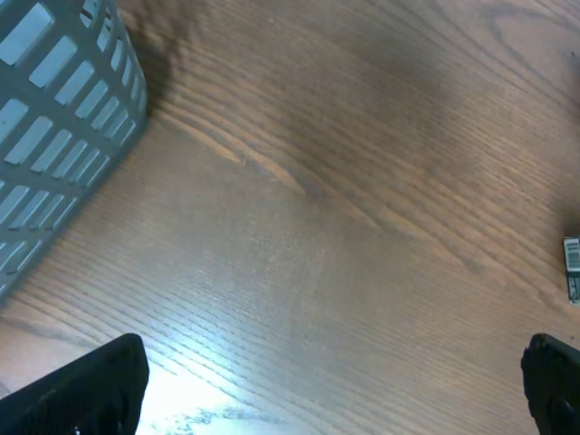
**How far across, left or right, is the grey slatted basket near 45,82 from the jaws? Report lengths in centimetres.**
left by 12.7

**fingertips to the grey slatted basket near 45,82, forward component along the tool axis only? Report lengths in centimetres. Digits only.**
11.1

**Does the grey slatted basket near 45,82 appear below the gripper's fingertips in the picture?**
no

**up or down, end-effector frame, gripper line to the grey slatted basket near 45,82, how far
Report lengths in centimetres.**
up by 5.1

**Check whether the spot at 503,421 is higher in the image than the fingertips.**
no

